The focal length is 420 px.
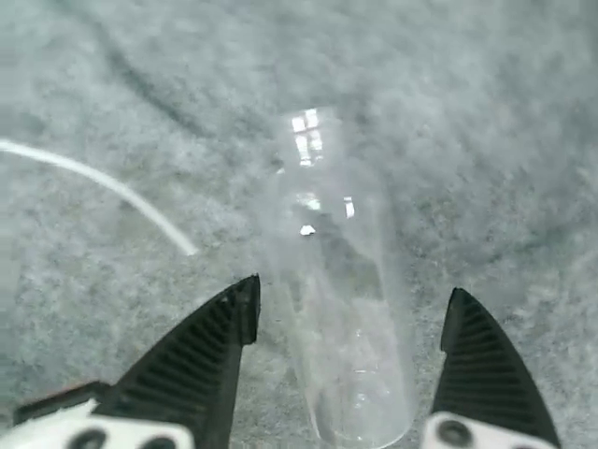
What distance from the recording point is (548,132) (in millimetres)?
142

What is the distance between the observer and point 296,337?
17.1 cm

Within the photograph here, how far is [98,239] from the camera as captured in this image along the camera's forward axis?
15.5 cm

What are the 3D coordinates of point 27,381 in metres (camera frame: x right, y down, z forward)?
(-0.119, 0.066, 0.179)

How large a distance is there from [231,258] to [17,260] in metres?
0.080

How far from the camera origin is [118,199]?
0.150 metres

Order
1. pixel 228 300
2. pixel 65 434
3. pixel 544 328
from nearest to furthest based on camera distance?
1. pixel 65 434
2. pixel 228 300
3. pixel 544 328

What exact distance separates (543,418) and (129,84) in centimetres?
14.2

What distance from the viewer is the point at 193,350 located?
0.100 meters

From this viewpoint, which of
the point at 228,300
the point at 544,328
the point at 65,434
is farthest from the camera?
the point at 544,328

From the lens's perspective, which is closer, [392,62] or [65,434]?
[65,434]

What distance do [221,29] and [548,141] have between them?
113 mm

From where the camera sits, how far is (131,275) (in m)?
0.161

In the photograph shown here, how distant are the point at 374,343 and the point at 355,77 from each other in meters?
0.104

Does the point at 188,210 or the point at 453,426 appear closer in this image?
the point at 453,426

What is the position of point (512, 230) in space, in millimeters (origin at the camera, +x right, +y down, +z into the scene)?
(75, 2, 155)

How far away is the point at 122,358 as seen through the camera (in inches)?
6.90

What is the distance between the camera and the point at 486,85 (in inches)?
5.37

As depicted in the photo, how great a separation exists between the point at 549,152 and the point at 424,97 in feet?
0.158

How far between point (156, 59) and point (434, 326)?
0.140 m

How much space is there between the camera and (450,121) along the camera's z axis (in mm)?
140

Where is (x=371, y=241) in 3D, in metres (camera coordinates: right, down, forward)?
(0.024, 0.006, 0.157)

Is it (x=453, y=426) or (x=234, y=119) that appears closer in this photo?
(x=453, y=426)
